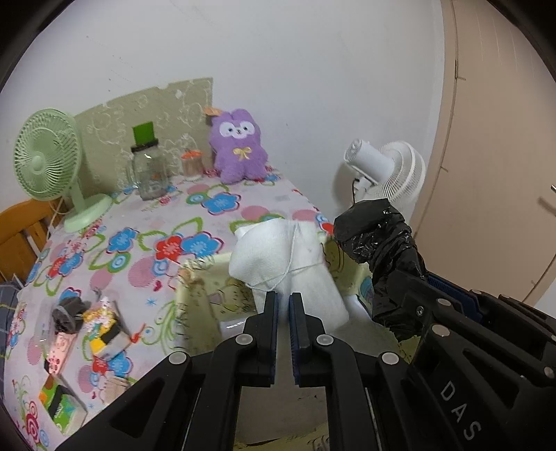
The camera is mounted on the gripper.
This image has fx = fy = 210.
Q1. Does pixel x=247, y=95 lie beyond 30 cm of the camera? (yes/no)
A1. yes

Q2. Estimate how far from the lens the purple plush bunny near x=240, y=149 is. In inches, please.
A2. About 19.0 in.

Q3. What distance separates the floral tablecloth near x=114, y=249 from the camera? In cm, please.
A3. I'd estimate 30.9 cm.

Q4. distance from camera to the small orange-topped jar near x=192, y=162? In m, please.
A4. Around 0.495 m.

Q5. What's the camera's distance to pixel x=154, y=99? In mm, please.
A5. Approximately 410 mm.

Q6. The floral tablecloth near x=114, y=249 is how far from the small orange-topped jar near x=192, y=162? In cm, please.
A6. 29.9 cm or so.

